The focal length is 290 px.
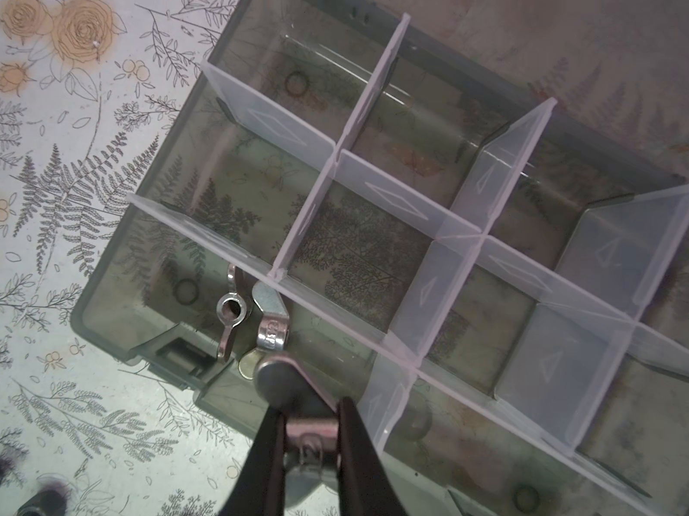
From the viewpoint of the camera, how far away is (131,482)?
0.566ft

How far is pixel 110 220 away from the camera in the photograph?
17.2 centimetres

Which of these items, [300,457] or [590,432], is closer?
[300,457]

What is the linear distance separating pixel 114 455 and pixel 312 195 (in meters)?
0.199

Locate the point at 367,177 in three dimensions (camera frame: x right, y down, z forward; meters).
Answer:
(0.010, -0.037, 0.143)

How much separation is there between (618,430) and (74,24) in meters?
0.421

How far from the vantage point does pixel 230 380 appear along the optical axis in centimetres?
15.6

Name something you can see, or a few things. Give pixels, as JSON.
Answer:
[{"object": "organiser box", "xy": [99, 321]}]

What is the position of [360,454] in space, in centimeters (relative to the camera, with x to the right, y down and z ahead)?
(0.3, 4.1, 6.6)

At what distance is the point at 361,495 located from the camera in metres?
0.056

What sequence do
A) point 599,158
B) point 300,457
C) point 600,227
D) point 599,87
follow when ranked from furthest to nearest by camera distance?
point 599,87
point 600,227
point 599,158
point 300,457

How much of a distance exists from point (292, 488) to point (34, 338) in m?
0.215

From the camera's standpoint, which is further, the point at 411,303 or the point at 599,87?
the point at 599,87

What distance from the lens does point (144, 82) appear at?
0.174m

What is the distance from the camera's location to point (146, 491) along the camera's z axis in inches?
6.83

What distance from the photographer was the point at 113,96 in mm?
172

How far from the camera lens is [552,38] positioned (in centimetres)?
20.0

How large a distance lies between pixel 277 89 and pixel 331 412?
0.176m
